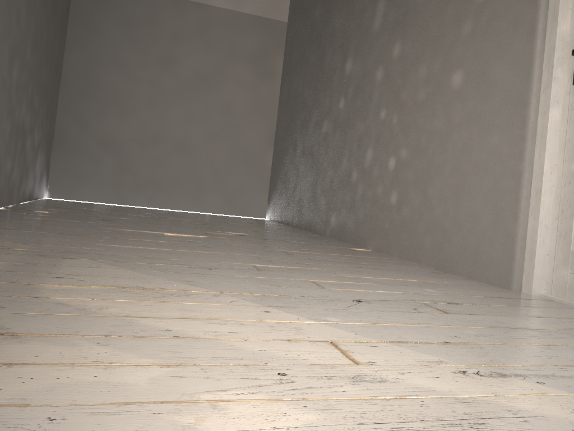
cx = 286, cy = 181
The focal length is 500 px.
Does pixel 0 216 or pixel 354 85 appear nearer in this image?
pixel 0 216

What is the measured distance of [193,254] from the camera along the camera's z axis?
92.9 inches

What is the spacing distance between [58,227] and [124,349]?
7.19ft

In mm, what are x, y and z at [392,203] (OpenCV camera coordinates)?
(728, 151, 3436)

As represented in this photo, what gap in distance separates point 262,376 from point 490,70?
89.4 inches

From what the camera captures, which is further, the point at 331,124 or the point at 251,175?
the point at 251,175

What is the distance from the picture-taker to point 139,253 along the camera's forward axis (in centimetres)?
217

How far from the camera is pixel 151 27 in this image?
239 inches

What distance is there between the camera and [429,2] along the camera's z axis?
3269mm

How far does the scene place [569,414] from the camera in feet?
2.82

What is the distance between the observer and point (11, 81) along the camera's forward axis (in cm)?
359

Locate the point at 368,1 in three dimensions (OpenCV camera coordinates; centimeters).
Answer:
(69, -152, 419)

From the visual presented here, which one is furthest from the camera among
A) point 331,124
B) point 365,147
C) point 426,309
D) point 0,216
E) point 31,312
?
point 331,124

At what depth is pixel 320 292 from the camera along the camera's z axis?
174 cm

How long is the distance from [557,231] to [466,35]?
1242 millimetres

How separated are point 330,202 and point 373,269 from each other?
1.98 m

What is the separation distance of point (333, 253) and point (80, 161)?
3.94m

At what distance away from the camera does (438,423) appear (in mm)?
764

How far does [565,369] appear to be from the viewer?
113 cm

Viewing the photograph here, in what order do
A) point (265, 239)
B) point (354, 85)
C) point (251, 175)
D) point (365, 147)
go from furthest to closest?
point (251, 175) > point (354, 85) > point (365, 147) > point (265, 239)

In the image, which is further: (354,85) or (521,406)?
(354,85)

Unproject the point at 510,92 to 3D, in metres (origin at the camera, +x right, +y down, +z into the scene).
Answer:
(1.11, -0.44, 2.46)

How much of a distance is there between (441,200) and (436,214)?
9 cm
